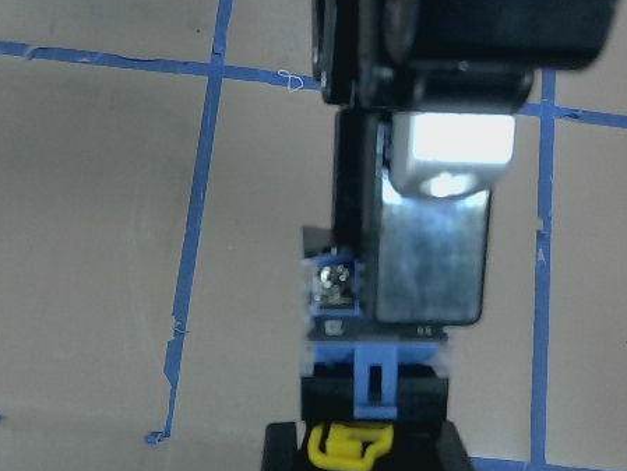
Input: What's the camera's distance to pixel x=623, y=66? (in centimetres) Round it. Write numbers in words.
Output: forty-eight centimetres
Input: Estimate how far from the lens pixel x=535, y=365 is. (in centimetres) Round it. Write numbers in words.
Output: forty-three centimetres
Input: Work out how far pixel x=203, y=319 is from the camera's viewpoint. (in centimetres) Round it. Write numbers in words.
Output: forty-two centimetres
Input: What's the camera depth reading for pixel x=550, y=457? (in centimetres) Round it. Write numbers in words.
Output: forty-two centimetres
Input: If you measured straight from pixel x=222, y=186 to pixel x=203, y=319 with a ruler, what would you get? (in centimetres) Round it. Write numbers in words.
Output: nine centimetres
